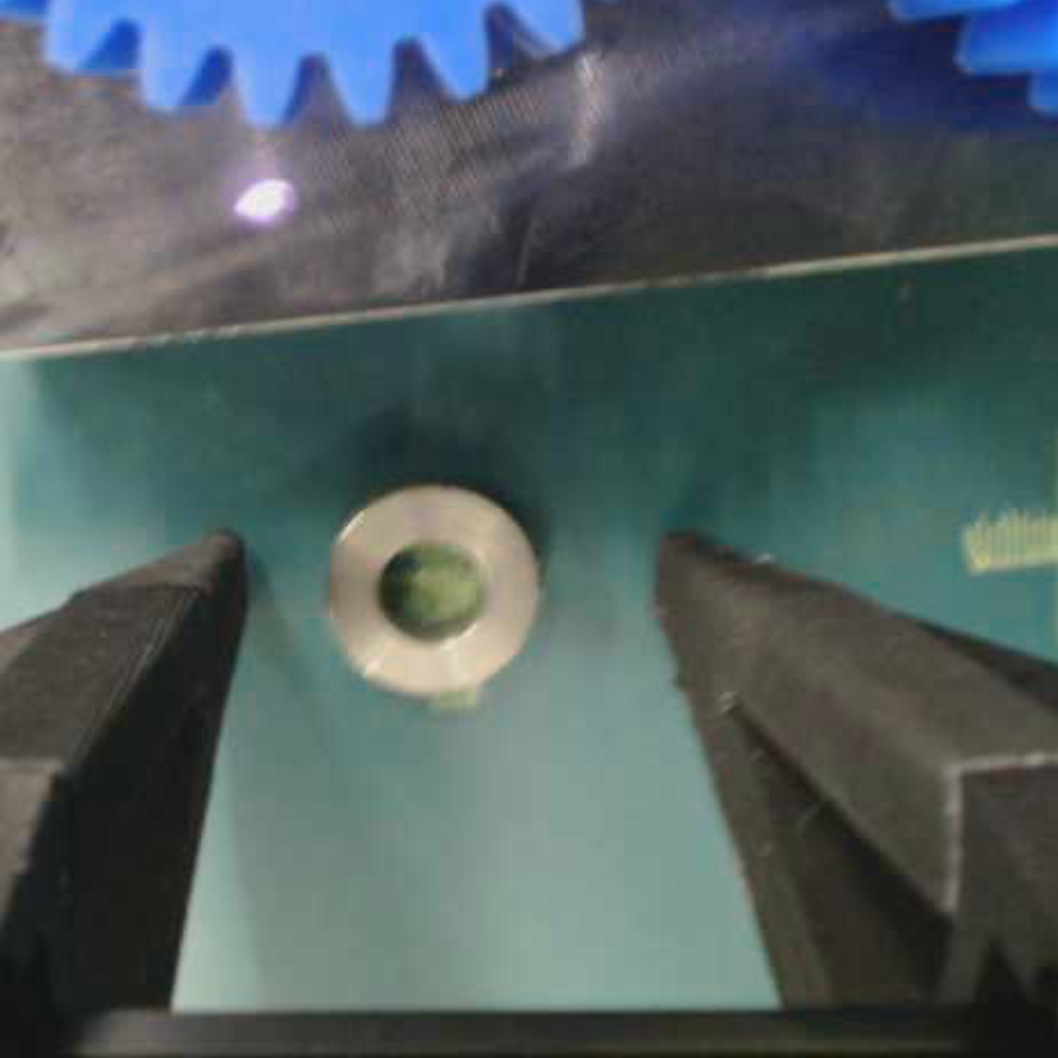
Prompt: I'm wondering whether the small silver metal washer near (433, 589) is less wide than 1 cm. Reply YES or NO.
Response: NO.

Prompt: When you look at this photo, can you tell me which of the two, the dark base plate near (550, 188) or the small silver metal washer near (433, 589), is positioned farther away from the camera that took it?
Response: The farther one is the small silver metal washer.

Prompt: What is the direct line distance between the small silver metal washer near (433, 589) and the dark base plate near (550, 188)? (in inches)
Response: Around 2 in.

